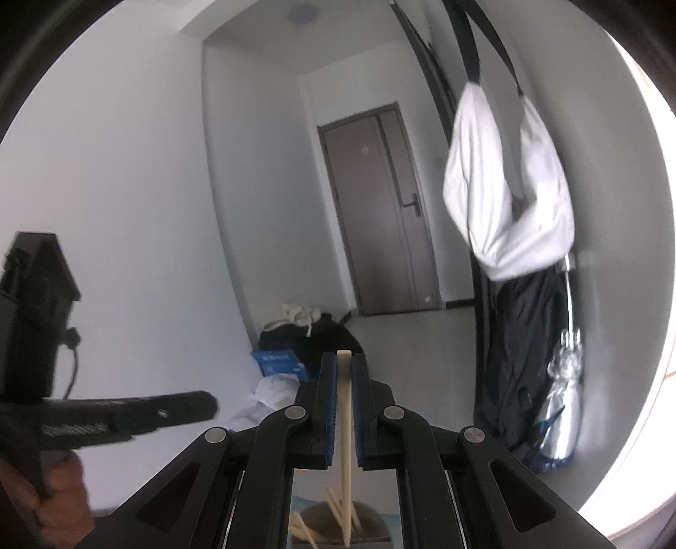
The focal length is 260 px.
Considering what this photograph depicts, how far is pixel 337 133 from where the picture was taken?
7.289 feet

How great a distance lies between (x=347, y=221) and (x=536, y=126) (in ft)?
7.590

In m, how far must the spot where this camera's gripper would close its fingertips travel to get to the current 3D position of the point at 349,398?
0.018

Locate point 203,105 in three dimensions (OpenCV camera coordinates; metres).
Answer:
(-0.844, -1.119, 1.076)

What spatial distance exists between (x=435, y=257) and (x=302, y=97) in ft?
7.112

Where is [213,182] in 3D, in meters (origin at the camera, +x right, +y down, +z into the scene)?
(-0.722, -0.605, 1.202)

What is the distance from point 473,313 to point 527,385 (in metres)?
1.928

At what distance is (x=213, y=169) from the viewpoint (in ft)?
3.928

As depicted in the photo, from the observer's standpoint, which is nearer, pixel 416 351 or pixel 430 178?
pixel 416 351

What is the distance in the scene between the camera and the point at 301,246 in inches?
77.68

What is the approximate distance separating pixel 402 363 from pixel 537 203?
58.07 inches

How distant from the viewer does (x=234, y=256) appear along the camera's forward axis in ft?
4.392

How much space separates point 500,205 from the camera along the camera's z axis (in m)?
0.308

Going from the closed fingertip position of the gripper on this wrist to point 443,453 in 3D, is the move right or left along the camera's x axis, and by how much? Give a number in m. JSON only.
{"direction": "right", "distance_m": 0.030}

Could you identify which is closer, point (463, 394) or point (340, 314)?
point (463, 394)

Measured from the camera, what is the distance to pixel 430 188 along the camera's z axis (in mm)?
2077

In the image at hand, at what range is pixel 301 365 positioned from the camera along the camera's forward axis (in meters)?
1.294

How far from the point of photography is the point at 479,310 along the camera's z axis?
0.830 meters

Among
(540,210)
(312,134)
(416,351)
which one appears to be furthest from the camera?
(312,134)

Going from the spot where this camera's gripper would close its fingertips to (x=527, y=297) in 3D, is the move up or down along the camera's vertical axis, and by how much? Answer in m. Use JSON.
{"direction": "up", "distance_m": 0.030}

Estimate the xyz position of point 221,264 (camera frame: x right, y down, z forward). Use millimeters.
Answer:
(-635, -144, 1220)

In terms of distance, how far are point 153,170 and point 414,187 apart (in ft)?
6.580

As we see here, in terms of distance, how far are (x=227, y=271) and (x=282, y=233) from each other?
0.624m

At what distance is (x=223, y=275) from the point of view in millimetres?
1235

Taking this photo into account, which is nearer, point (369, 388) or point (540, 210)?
point (369, 388)

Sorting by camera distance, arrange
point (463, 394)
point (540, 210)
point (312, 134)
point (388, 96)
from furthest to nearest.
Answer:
point (312, 134)
point (388, 96)
point (463, 394)
point (540, 210)

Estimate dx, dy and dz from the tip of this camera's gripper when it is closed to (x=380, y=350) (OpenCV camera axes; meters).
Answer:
(0.250, 0.383, 1.731)
